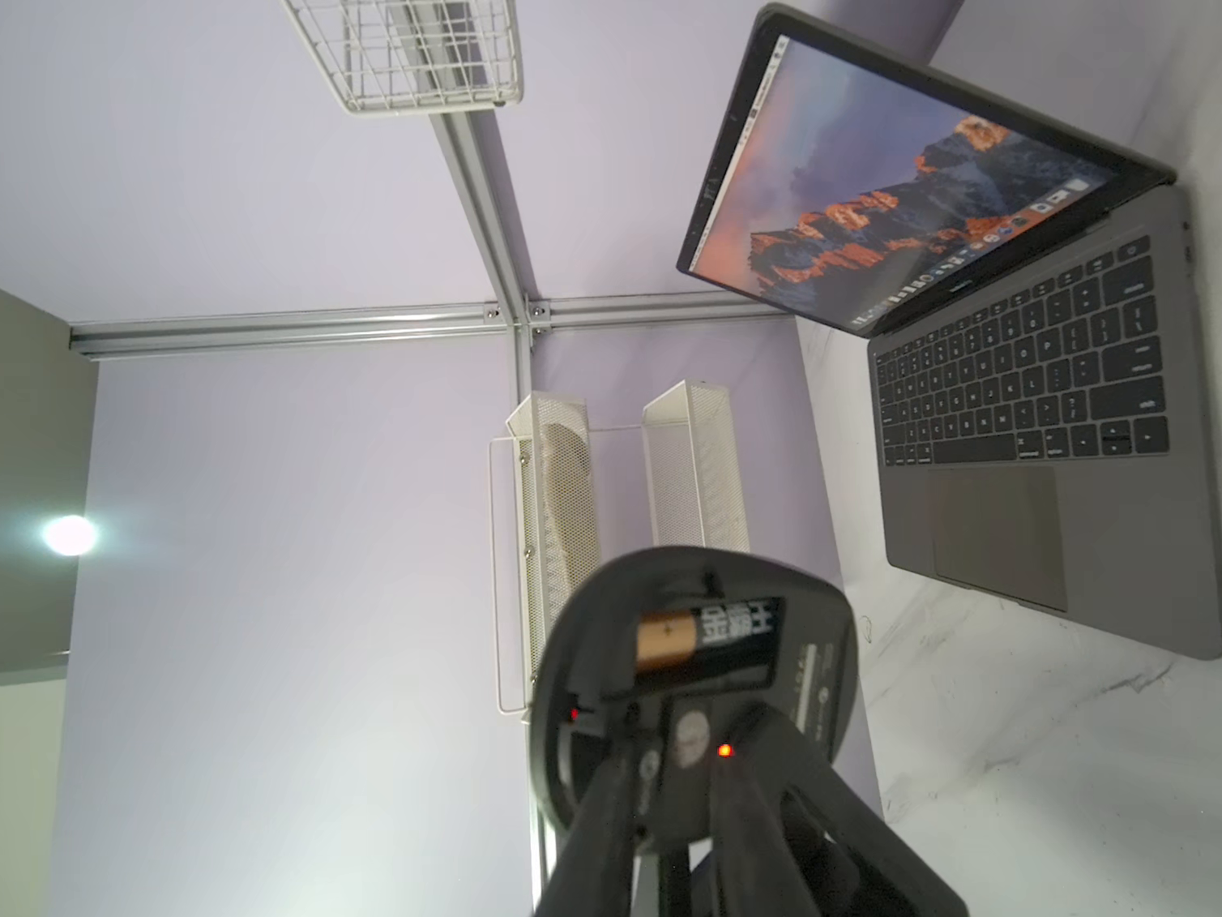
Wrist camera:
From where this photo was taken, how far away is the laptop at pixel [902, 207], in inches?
Its depth is about 13.1 in.
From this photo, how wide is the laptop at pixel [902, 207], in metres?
About 0.345 m, judging by the image.
